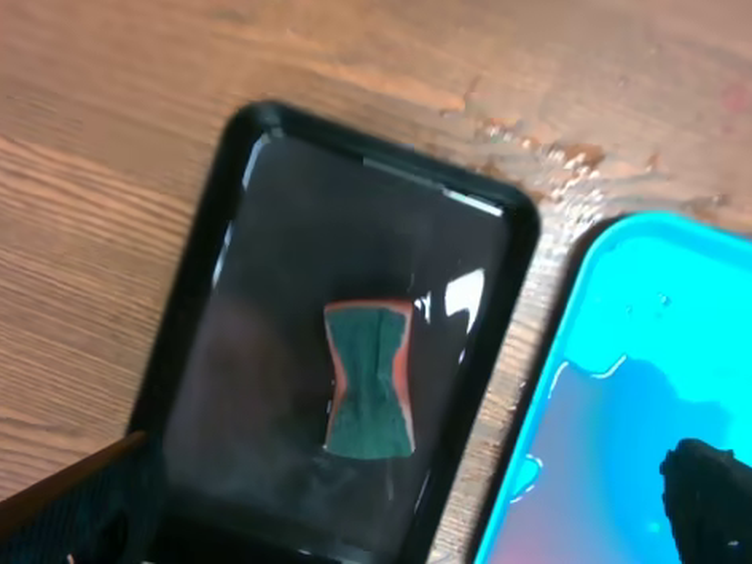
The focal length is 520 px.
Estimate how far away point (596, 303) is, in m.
0.335
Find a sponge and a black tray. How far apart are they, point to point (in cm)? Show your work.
Sponge: at (370, 430), depth ~ 30.1 cm
Black tray: at (338, 219), depth ~ 32.4 cm
Difference in the image plane ~ 12.8 cm
Depth difference = 32.4 - 30.1 = 2.3 cm
Straight-line distance = sqrt(difference in the image plane**2 + depth difference**2) = sqrt(12.8**2 + 2.3**2) = 13.0 cm
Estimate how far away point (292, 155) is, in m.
0.320
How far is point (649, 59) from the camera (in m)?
0.333
